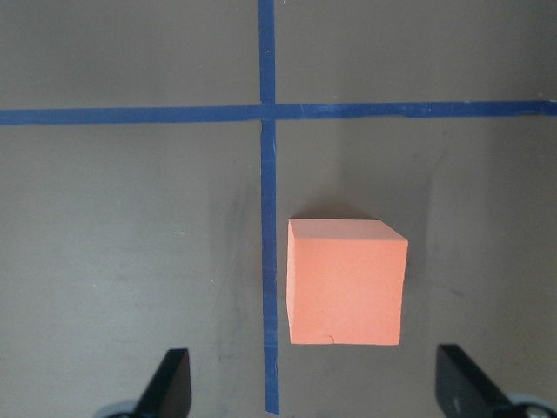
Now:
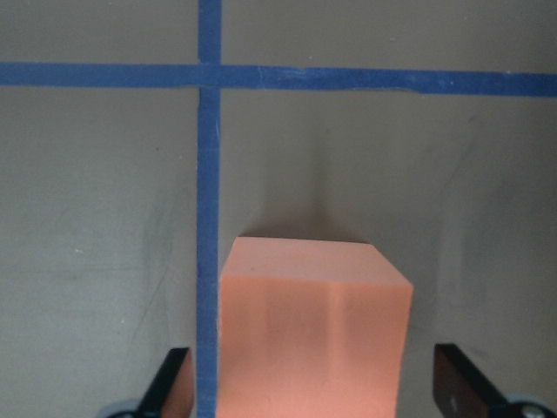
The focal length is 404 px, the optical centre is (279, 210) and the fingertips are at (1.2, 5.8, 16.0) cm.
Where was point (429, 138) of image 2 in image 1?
[416, 148]
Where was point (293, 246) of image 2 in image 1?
[329, 223]
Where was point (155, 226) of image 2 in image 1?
[233, 214]
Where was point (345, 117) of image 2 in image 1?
[360, 135]
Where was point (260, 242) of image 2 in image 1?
[306, 221]
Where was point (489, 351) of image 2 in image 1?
[464, 291]
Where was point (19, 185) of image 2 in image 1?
[138, 190]
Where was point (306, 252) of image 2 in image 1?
[339, 227]
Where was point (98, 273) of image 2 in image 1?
[195, 248]
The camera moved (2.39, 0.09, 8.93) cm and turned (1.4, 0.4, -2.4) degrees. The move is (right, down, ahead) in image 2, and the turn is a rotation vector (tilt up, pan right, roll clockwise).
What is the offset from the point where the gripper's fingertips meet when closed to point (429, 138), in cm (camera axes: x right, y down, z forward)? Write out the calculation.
Same point in image 1: (416, 148)
Lens distortion: small
With the camera's turn undone = (416, 148) rotated by (-1.4, -0.4, 2.4) degrees = (415, 164)
Shift in y = 164 - 138 = 26 px
Pixels from centre = 164 - 210 = -46 px
Depth = (focal length × move down - pixels from centre × move ahead) / shift = (404 × 0.09 - (-46) × 8.93) / 26 = (36.36 - (-410.78)) / 26 = 447.14 / 26 = 17.2 cm
Right of the camera = (x - centre x) × depth / focal length = (429 - 279) × 17.2 / 404 = 6.4 cm
Down from the camera = (y - centre y) × depth / focal length = (138 - 210) × 17.2 / 404 = -3.1 cm
From the fingertips = (right, down, depth) - fingertips = (6.4, -3.1, 17.2) - (1.2, 5.8, 16.0) = (5.2, -8.9, 1.2) cm
Between the fingers? no
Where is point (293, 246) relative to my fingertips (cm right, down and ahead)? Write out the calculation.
Same point in image 1: (329, 223)
Lens distortion: small
With the camera's turn undone = (329, 223) rotated by (-1.4, -0.4, 2.4) degrees = (325, 235)
Shift in x = 325 - 293 = 32 px
Pixels from centre = 325 - 279 = 46 px
Depth = (focal length × move right - pixels from centre × move ahead) / shift = (404 × 2.39 - 46 × 8.93) / 32 = (965.56 - 410.78) / 32 = 554.78 / 32 = 17.3 cm
Right of the camera = (x - centre x) × depth / focal length = (293 - 279) × 17.3 / 404 = 0.6 cm
Down from the camera = (y - centre y) × depth / focal length = (246 - 210) × 17.3 / 404 = 1.5 cm
From the fingertips = (right, down, depth) - fingertips = (0.6, 1.5, 17.3) - (1.2, 5.8, 16.0) = (-0.6, -4.3, 1.3) cm
Between the fingers? no
